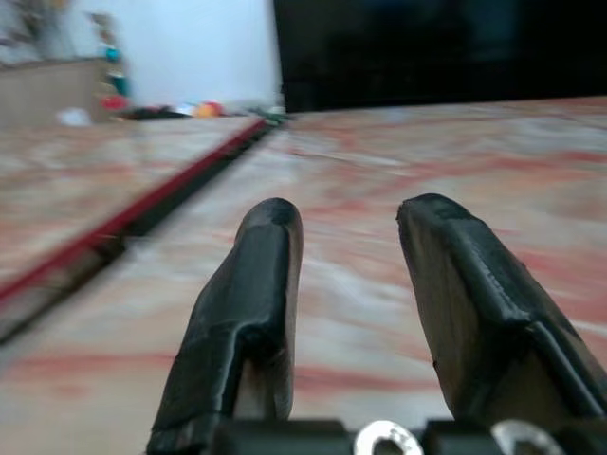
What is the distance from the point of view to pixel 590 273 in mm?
268

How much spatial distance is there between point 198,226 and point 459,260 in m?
0.40

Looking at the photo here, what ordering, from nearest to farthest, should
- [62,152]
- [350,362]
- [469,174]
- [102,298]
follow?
[350,362]
[102,298]
[469,174]
[62,152]

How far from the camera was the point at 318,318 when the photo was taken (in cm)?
25.5

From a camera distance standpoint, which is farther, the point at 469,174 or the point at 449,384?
the point at 469,174

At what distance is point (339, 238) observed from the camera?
14.25 inches

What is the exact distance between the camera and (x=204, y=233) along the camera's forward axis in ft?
1.36

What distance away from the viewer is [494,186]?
44.8cm

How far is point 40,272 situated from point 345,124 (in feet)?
2.25

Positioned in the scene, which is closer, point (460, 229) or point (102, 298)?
point (460, 229)

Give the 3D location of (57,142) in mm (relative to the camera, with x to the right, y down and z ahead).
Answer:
(-720, -241, 1098)

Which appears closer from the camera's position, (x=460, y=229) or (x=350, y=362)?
(x=460, y=229)

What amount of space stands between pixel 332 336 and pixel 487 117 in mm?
725

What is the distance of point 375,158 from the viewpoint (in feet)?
1.99

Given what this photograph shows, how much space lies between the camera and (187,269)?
346mm

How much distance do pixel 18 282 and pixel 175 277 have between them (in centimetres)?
17.3

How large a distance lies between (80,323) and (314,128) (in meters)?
0.73

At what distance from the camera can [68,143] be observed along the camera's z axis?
3.466ft

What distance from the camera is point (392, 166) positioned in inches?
22.00

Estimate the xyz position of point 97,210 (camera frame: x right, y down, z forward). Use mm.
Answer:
(-278, -19, 507)

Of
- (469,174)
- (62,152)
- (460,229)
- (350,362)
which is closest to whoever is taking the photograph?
(460,229)

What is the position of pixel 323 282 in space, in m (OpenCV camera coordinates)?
(0.016, 0.045, 0.295)

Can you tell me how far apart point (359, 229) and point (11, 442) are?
0.961 ft
